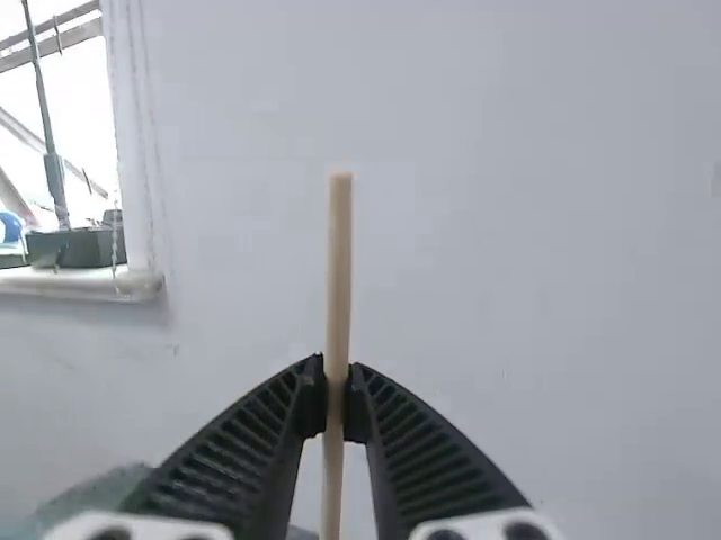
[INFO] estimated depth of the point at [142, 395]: 0.685 meters
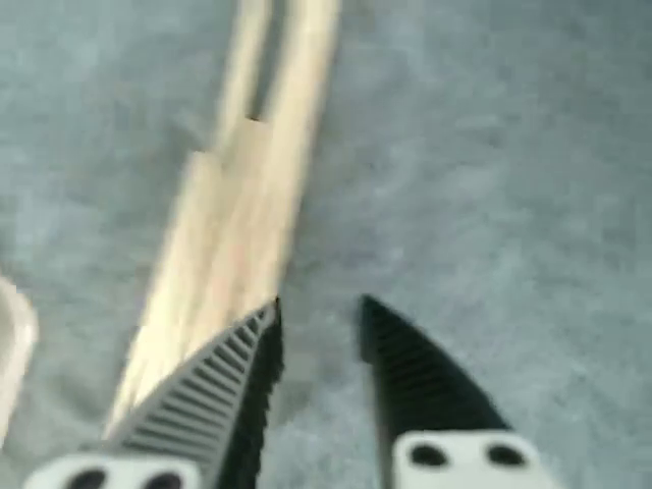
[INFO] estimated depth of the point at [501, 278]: 0.160 meters
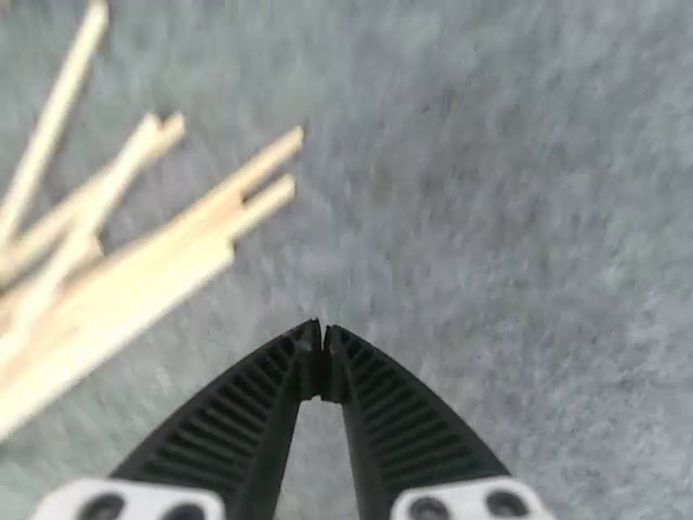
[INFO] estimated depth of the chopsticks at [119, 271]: 0.176 meters
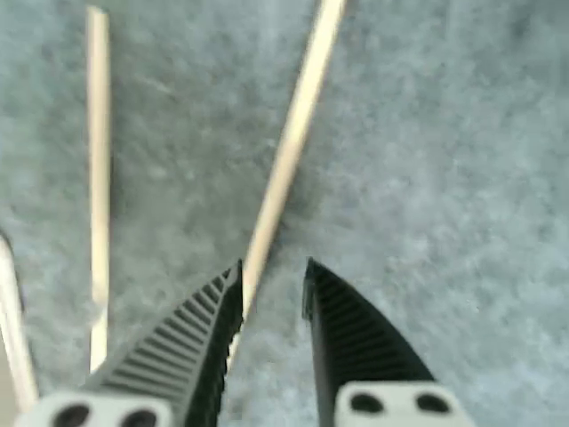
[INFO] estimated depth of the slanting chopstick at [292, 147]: 0.135 meters
